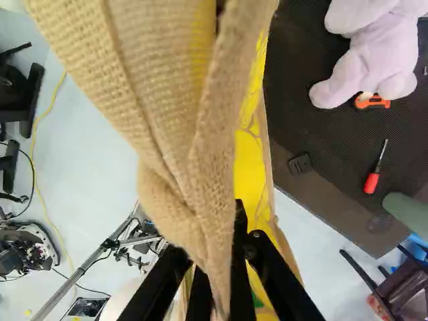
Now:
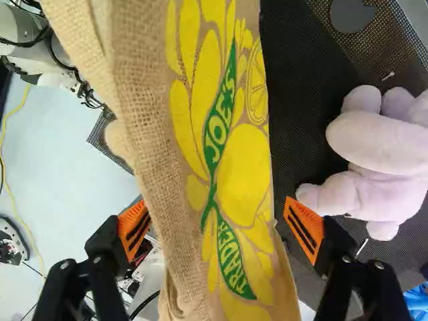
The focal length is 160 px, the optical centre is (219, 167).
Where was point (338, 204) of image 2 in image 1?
[349, 78]
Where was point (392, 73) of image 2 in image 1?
out of view
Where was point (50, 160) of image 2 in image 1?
[77, 158]
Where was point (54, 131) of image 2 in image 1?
[80, 129]
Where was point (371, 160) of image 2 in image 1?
[362, 13]
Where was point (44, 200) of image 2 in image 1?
[73, 199]
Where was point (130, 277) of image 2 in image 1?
hidden
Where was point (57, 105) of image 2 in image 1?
[82, 104]
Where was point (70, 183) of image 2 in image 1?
[96, 178]
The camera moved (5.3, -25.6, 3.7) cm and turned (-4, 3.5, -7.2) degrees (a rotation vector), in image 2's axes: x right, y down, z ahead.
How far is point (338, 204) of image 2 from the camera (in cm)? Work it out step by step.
Match in image 1: (349, 78)
Lens distortion: small
With the camera's turn undone = (349, 78) rotated by (4, -3.5, 7.2) degrees = (348, 84)
Shift in y = 84 - 204 = -120 px
Pixels from centre = 84 - 167 = -83 px
Depth = (focal length * move down - pixels from centre * move ahead) / shift = (160 * (-25.6) - (-83) * 3.7) / (-120) = (-4096 - (-307.1)) / (-120) = -3788.9 / (-120) = 31.6 cm
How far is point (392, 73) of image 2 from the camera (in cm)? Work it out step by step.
Match in image 1: out of view, so can't triangulate
Estimated depth ~ 28.9 cm
